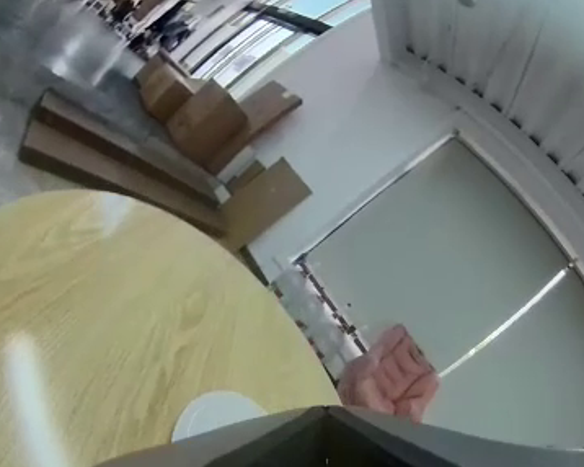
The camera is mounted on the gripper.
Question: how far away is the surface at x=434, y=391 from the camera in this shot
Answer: Maybe 1423 mm.

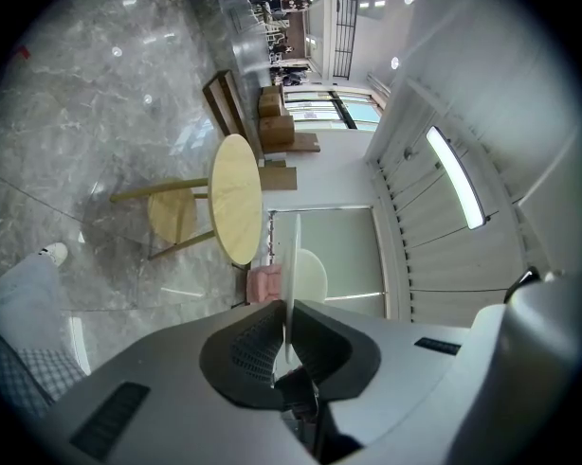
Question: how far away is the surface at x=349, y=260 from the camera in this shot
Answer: Maybe 2458 mm.

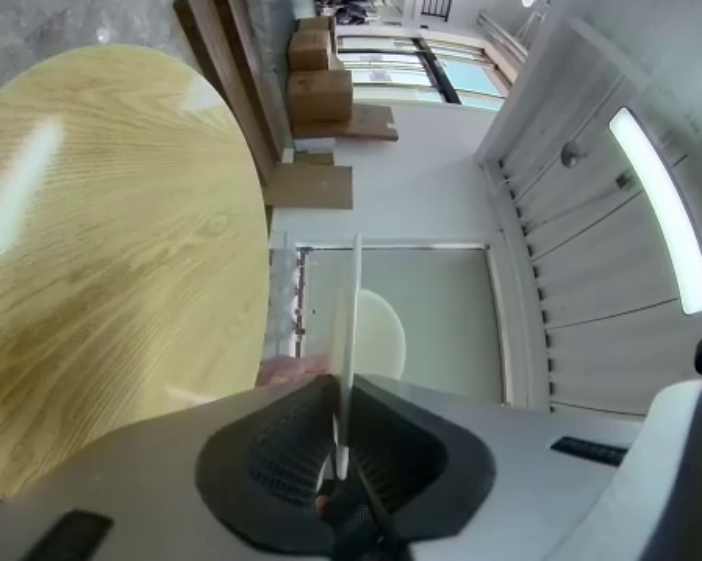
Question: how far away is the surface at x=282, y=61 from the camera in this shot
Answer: Maybe 1698 mm.

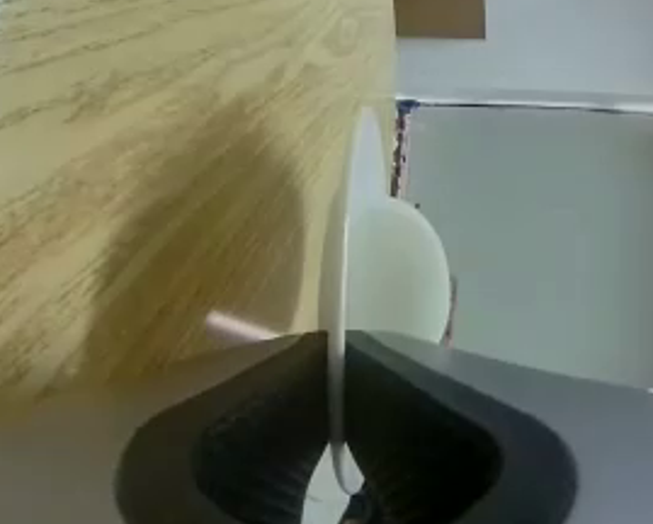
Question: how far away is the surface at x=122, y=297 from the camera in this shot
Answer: Maybe 103 mm.

